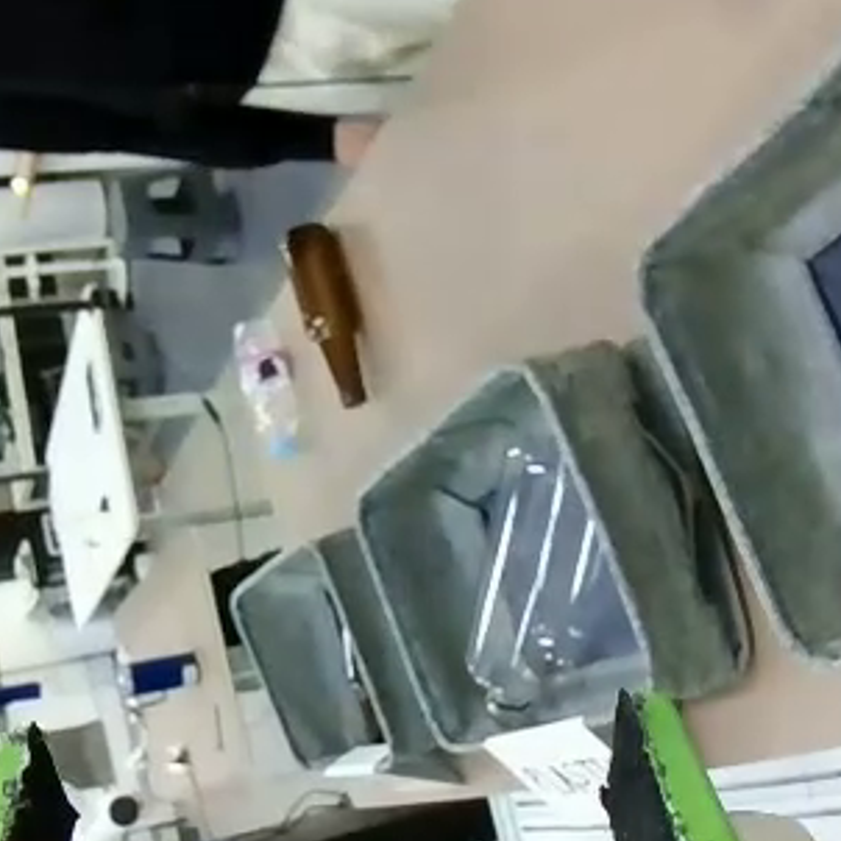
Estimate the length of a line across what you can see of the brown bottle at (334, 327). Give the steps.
True span ≈ 19.2 cm
Edges: (305, 224), (357, 406)
Apparent span = √((357 − 305)² + (406 − 224)²) = 189 px
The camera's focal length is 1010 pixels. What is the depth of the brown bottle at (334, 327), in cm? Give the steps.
Depth = focal length × true span ÷ apparent span = 1010 × 19.2 ÷ 189 = 102.6 cm
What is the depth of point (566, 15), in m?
0.62
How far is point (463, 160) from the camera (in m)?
0.77
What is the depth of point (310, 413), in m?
1.15
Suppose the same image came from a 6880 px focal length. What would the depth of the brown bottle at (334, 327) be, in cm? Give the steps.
Depth = focal length × true span ÷ apparent span = 6880 × 19.2 ÷ 189 = 698.9 cm
